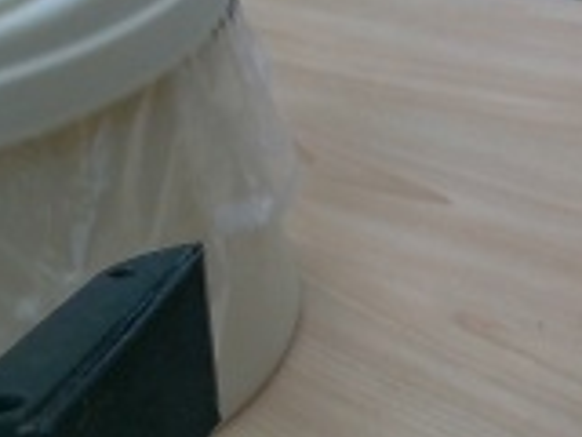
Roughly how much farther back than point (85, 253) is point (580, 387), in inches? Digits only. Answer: 1.7
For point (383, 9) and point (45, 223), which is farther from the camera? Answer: point (383, 9)
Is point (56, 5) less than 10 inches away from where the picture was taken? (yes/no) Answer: yes
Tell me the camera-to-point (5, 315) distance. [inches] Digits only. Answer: 7.7
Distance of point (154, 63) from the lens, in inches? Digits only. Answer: 7.5
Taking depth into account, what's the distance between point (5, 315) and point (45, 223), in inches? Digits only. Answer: 0.9
